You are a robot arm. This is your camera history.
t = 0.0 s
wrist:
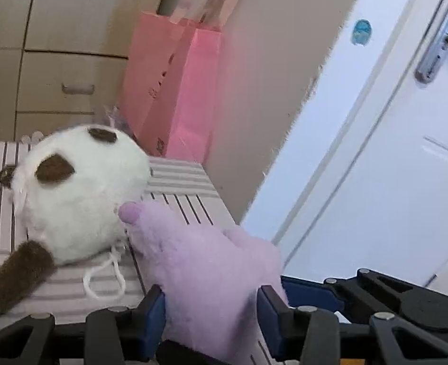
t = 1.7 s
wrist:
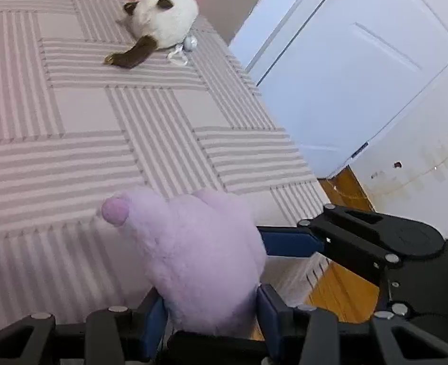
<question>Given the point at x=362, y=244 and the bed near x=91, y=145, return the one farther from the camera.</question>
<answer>bed near x=91, y=145</answer>
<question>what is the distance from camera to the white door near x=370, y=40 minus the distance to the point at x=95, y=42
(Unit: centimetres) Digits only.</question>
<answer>52.7</answer>
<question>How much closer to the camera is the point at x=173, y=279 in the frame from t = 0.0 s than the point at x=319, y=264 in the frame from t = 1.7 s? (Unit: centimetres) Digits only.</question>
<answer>25.9</answer>
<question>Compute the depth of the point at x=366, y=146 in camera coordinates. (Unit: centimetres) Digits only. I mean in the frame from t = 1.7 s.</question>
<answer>150.6</answer>
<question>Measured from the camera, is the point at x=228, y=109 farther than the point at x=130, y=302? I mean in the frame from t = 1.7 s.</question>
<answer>Yes.</answer>
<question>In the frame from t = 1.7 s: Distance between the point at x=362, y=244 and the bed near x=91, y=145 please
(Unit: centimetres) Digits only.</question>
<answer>20.6</answer>
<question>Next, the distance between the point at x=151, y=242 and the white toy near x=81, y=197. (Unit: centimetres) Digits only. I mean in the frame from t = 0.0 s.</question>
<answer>4.8</answer>
